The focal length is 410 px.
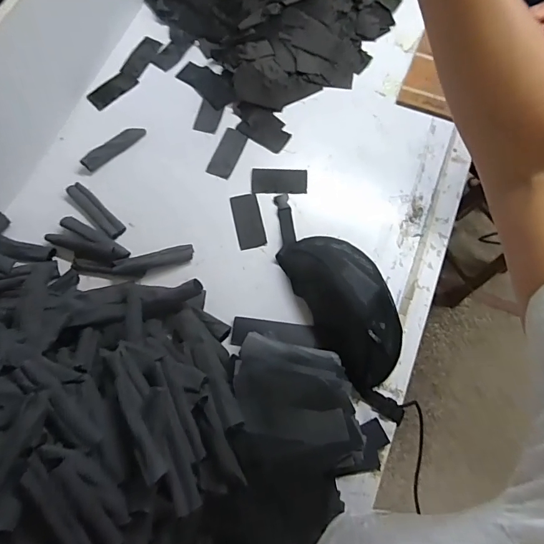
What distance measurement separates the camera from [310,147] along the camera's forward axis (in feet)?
2.841

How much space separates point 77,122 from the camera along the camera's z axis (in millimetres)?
900

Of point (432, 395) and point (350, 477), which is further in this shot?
point (432, 395)

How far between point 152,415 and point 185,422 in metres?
0.061

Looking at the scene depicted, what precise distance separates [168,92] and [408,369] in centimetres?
78.8

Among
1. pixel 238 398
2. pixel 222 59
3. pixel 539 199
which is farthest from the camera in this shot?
pixel 222 59

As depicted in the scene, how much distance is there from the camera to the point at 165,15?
0.968 m

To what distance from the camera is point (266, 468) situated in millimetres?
647

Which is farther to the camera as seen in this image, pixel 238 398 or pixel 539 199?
pixel 238 398

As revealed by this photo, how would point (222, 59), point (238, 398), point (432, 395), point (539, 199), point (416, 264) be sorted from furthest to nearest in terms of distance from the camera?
point (432, 395), point (222, 59), point (416, 264), point (238, 398), point (539, 199)

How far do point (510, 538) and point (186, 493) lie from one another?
45.0 cm

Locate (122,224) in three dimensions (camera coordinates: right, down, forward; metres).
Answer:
(-0.307, -0.101, 0.822)

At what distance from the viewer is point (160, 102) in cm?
90.8

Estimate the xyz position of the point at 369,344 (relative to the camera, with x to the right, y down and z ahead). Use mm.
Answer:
(167, 120, 719)

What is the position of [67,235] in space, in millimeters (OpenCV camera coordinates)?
(-416, -79, 814)

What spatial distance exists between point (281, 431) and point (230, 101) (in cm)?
69.1

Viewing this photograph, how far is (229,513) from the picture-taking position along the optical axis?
2.110 ft

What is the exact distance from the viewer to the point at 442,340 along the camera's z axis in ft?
4.994

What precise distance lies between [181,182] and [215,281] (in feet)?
0.755

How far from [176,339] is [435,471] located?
1121 mm

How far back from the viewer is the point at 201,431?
0.622 m

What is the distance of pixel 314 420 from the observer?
0.654m

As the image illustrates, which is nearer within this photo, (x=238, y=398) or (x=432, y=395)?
(x=238, y=398)
